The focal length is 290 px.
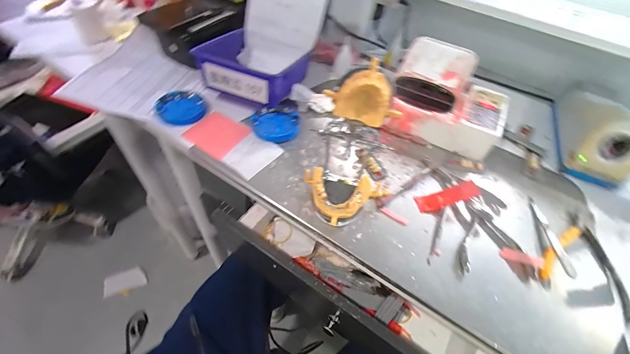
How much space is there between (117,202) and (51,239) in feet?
0.852

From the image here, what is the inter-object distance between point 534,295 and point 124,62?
2.420 feet

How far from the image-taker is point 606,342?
308mm

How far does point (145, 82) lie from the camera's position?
527 mm

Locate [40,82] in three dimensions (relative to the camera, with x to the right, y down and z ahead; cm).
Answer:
(-68.1, -23.5, 70.8)

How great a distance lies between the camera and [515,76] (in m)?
0.705

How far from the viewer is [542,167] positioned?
469 millimetres

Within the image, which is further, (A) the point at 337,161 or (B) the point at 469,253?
(A) the point at 337,161

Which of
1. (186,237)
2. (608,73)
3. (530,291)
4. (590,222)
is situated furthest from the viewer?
(186,237)

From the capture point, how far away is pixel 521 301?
0.326 metres

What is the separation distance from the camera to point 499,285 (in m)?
0.335

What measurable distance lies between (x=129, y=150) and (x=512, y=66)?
0.996 meters

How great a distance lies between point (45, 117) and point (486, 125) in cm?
103.5

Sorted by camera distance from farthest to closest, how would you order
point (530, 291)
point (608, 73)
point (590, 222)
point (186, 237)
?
point (186, 237), point (608, 73), point (590, 222), point (530, 291)

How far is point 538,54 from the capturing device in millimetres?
661

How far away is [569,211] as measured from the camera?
16.13 inches

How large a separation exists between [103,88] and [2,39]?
452 mm

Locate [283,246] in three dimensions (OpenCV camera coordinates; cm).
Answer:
(-5.7, 12.6, 52.1)

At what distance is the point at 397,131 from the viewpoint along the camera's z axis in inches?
19.32

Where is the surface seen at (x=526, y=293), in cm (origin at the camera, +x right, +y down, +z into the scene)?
(24.7, 13.6, 33.3)

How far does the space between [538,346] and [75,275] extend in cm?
151.4

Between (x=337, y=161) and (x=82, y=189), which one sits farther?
(x=82, y=189)

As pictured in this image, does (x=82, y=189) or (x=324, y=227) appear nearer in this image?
(x=324, y=227)
